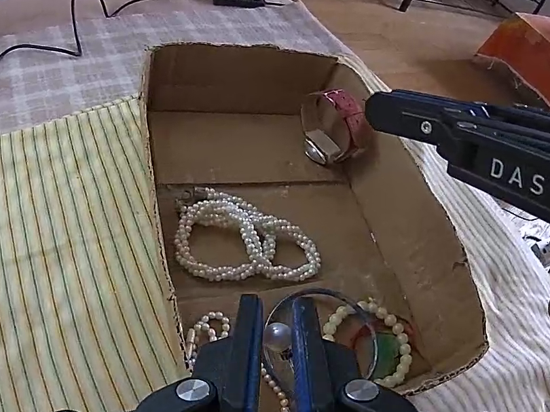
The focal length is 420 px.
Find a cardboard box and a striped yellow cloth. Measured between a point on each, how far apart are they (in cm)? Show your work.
Cardboard box: pixel (221, 109), depth ≈ 33.5 cm
Striped yellow cloth: pixel (36, 213), depth ≈ 23.8 cm
Offset in the image plane ≈ 13.8 cm
Depth offset = 33.5 − 23.8 = 9.7 cm
Straight-line distance = √(offset in the image plane² + depth offset²) = √(13.8² + 9.7²) = 16.9 cm
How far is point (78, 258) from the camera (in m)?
0.230
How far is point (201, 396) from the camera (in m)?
0.075
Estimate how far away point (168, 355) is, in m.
0.213
